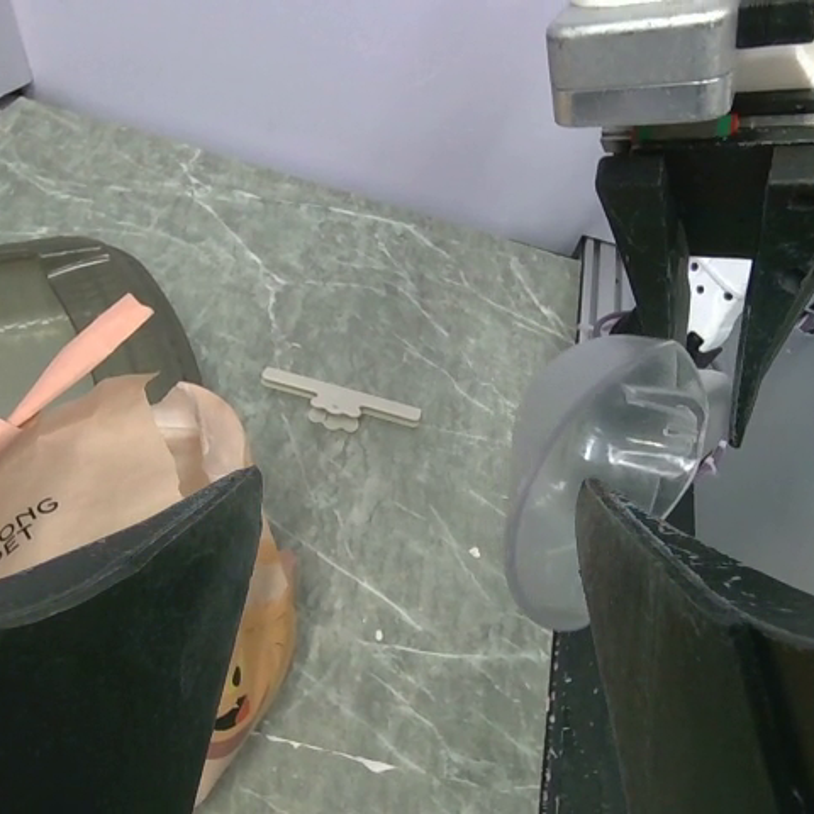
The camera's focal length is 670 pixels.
Question: Left of the end effector or right of it, where's the bag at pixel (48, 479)? Return JSON.
Answer: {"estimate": "left"}

Question: How far does the translucent scoop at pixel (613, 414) sit to either side of the jaws in meters? Return JSON. Positive means right.
Answer: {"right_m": 0.054}

Question: How far should I advance the hand so its fingertips are level with the translucent scoop in meters? Return JSON.
Answer: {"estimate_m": 0.039}

